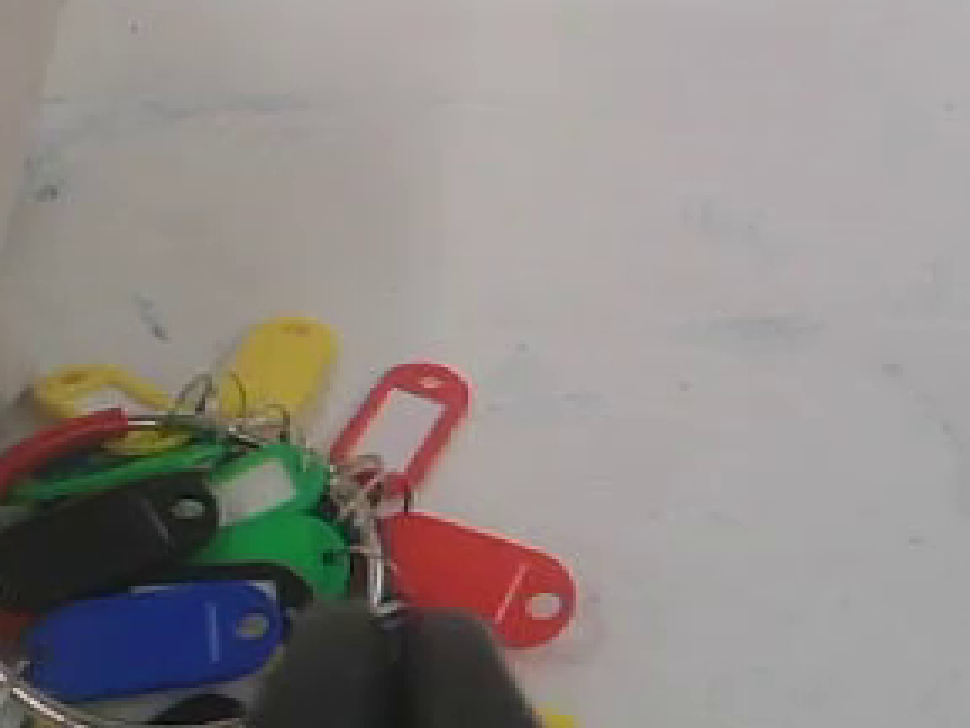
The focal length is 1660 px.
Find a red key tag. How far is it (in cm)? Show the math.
Position in the image: (453, 567)
Edge pixels: (390, 553), (572, 613)
Apparent size = √((572 - 390)² + (613 - 553)²) = 192 px
Physical size ≈ 4.0 cm
Distance from the camera = focal length × physical size / apparent size = 1660 × 4.0 / 192 = 34.6 cm
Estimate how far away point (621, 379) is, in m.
0.418
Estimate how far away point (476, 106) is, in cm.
52.5
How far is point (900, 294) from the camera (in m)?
0.450
